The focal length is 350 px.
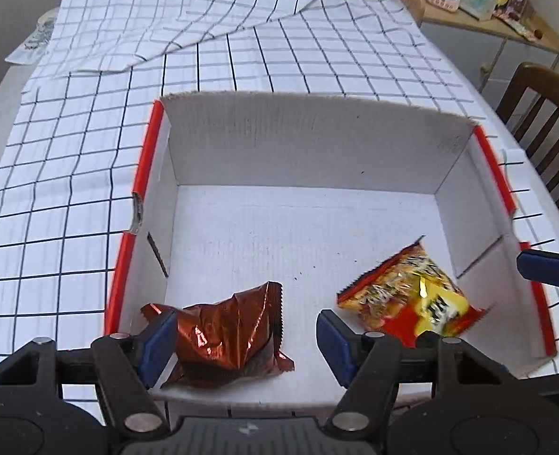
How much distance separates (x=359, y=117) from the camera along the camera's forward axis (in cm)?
28.2

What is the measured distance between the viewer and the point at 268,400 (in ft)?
0.809

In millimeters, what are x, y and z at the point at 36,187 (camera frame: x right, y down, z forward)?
(-269, -47, 324)

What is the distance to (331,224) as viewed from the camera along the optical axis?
0.334m

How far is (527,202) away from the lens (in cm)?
38.3

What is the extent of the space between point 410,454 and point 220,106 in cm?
26.4

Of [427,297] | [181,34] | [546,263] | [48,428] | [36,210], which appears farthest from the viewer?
[181,34]

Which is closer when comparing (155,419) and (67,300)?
(155,419)

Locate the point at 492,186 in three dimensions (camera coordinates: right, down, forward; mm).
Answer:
(181, -35, 259)

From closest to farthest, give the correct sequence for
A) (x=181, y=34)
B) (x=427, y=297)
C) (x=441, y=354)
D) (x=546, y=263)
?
(x=441, y=354), (x=546, y=263), (x=427, y=297), (x=181, y=34)

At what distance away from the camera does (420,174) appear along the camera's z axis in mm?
339

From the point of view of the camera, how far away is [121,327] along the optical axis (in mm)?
167

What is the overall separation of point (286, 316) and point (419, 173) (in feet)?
0.642

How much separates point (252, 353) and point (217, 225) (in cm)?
14.1

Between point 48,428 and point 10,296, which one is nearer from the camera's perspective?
point 48,428

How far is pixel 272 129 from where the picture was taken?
28.9cm

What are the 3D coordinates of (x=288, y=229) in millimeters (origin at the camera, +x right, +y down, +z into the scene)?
(9, 1, 327)

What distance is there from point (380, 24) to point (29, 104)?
60.6cm

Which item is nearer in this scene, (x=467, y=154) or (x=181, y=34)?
(x=467, y=154)

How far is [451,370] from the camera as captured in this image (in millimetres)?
77

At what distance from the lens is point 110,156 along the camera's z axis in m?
0.354

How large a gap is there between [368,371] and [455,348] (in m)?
0.030

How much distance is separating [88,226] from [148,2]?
488 mm
